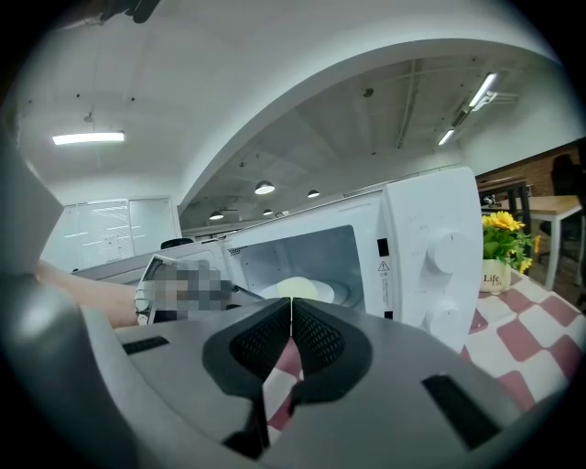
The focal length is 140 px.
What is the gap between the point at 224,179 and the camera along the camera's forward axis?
363.7 centimetres

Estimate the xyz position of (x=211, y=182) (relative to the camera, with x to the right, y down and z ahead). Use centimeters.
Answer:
(-243.6, -148.7, 358.6)

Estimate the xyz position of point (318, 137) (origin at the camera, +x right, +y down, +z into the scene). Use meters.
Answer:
(0.593, -2.438, 3.105)

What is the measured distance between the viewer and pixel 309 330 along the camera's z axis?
0.270 feet

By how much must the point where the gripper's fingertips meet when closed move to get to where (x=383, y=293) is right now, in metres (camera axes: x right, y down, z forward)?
(0.123, 0.026, 0.049)

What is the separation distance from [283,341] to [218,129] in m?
2.155

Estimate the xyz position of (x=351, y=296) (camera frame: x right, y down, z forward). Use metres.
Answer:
(0.127, 0.143, 0.286)

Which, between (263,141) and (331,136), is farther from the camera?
(331,136)

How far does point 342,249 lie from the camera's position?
42.6 centimetres

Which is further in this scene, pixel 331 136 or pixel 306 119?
pixel 331 136

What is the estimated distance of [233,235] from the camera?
287 millimetres

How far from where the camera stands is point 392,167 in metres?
3.917

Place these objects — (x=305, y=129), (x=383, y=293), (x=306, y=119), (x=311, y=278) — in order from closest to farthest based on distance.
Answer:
(x=383, y=293) < (x=311, y=278) < (x=306, y=119) < (x=305, y=129)

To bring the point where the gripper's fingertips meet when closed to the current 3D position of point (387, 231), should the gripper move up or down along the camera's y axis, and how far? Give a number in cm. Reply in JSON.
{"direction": "up", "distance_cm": 5.5}

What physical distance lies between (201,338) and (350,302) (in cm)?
28.3

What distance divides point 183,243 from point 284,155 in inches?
136.75

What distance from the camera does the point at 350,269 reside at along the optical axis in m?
0.417

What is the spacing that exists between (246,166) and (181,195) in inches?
72.77

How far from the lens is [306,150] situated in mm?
3565

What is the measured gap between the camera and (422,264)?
0.346ft

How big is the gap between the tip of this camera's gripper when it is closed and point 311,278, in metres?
0.415

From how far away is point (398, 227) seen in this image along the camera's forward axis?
11.5cm

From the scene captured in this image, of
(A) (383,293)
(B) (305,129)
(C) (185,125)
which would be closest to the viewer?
(A) (383,293)

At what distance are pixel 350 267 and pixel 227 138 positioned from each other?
179.6 cm

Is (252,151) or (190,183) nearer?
(190,183)

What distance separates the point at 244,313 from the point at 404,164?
225.28 inches

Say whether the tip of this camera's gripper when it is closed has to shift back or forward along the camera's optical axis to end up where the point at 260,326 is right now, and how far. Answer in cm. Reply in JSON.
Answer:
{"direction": "back", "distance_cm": 3.5}
